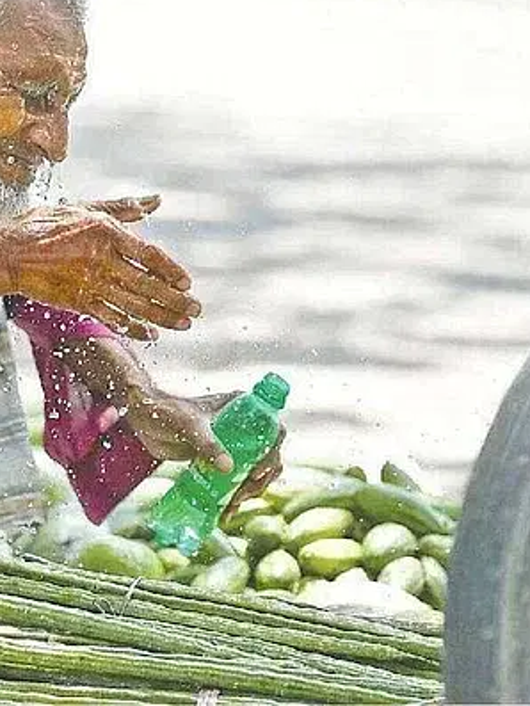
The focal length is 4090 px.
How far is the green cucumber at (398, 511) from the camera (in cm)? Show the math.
Edge pixels: (354, 494), (454, 523)
Actual size ≈ 17.8 cm
Size in pixels = √((454 - 354)² + (523 - 494)²) = 104 px
Depth = focal length × actual size / size in pixels = 4090 × 17.8 / 104 = 700.0 cm
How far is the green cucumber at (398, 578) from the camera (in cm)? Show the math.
Edge pixels: (377, 577), (424, 577)
Actual size ≈ 8.1 cm
Size in pixels = 424 - 377 = 47 px
Depth = focal length × actual size / size in pixels = 4090 × 8.1 / 47 = 704.9 cm
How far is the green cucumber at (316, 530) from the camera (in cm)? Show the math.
Edge pixels: (286, 534), (353, 515)
Actual size ≈ 12.2 cm
Size in pixels = √((353 - 286)² + (534 - 515)²) = 70 px
Depth = focal length × actual size / size in pixels = 4090 × 12.2 / 70 = 712.8 cm
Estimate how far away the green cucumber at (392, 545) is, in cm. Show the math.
Edge pixels: (364, 563), (415, 535)
Actual size ≈ 10.2 cm
Size in pixels = √((415 - 364)² + (563 - 535)²) = 58 px
Depth = focal length × actual size / size in pixels = 4090 × 10.2 / 58 = 719.3 cm
